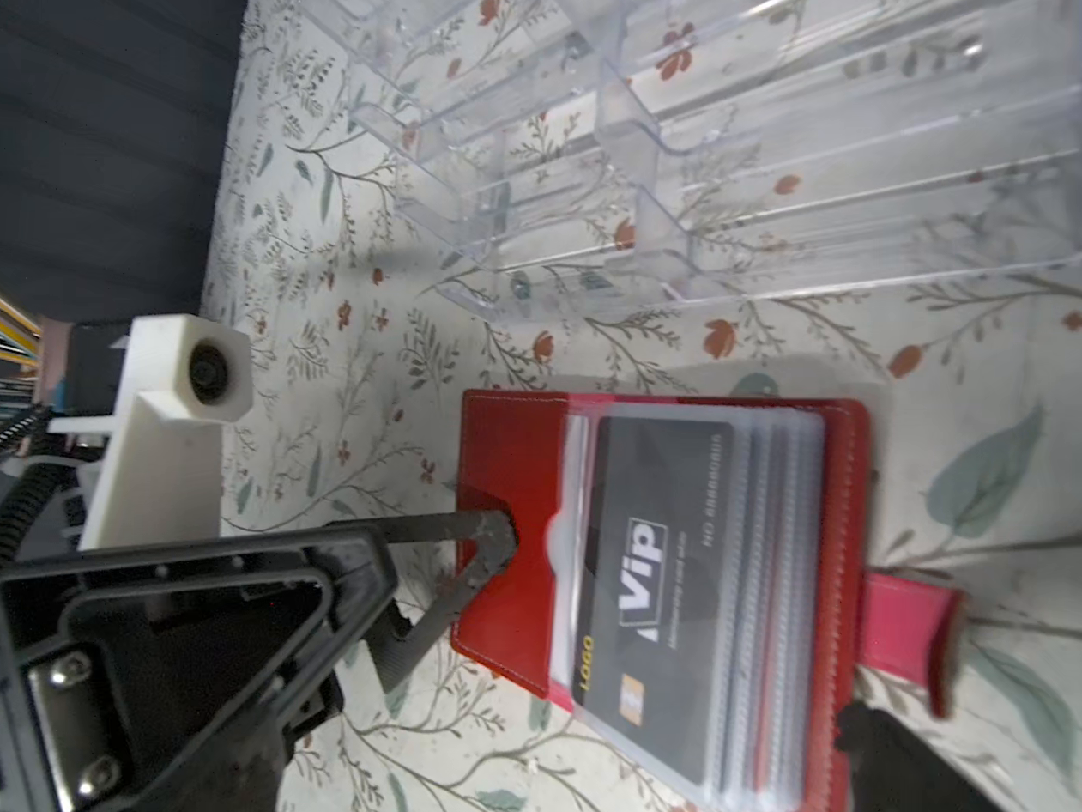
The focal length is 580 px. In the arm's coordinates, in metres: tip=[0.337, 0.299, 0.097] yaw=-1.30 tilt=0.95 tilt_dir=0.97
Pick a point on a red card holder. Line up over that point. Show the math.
Red card holder: at (509, 422)
Spot straight below the gripper: (758, 680)
Error right in the picture ≈ -0.099 m
Error up in the picture ≈ 0.074 m
Picture right, in the arm's axes = (cos(yaw), sin(yaw)) = (cos(-1.30), sin(-1.30)) = (0.267, -0.964)
Picture up, in the arm's axes = (-sin(yaw), cos(yaw)) = (0.964, 0.267)
Move = error right · picture right + error up · picture up = -0.099 · (0.267, -0.964) + 0.074 · (0.964, 0.267) = (0.045, 0.115) m
New position = tip + move = (0.337, 0.299) + (0.045, 0.115) = (0.382, 0.414) m
Length of the move = √(0.045² + 0.115²) = 0.123 m
Lined up before moving (within 0.02 m)? 0.123 ≥ 0.02, so no
